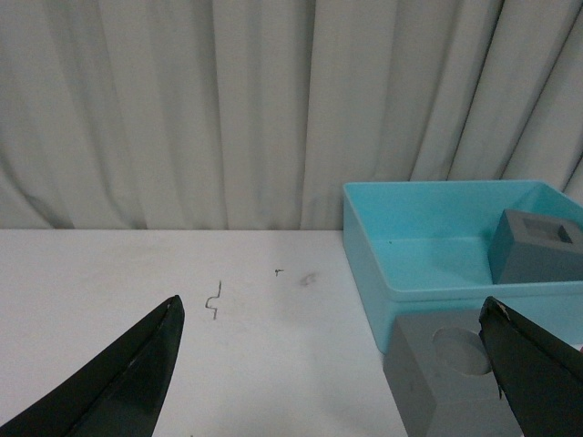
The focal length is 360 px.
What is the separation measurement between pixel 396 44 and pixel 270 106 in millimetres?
178

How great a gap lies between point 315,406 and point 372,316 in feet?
0.395

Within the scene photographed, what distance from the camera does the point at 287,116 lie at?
0.497m

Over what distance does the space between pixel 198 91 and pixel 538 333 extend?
48.0 centimetres

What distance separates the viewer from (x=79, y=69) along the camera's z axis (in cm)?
45.9

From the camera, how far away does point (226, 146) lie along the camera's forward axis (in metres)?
0.516

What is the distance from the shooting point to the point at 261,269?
528mm

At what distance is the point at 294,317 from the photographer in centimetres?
45.1

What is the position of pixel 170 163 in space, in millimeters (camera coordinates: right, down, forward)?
(-175, -88, 529)

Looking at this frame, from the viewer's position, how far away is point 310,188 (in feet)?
1.832

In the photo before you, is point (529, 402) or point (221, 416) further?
point (221, 416)

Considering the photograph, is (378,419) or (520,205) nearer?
(378,419)

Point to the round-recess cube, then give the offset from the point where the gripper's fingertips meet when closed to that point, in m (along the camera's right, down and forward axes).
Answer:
[446,379], offset (0.112, 0.100, 0.179)

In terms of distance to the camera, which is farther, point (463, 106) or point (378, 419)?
point (463, 106)

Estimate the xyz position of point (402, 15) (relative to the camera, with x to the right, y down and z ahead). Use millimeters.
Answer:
(134, -252, 435)

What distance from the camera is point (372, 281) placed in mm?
401

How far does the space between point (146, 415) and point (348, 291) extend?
0.427 metres

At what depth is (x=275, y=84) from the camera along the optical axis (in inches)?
18.52
